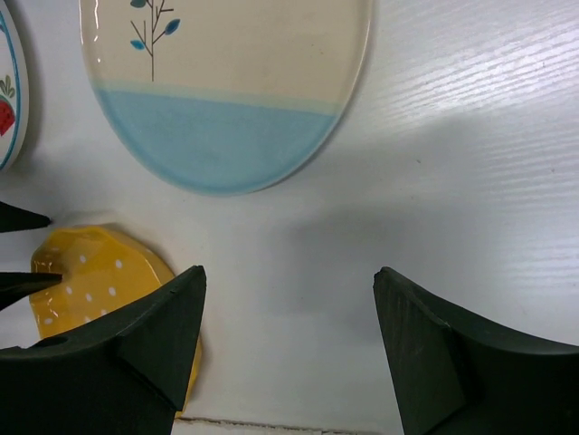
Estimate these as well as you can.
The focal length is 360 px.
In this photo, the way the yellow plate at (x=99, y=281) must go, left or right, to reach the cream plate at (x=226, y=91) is right.
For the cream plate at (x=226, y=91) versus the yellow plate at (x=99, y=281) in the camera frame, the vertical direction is up.
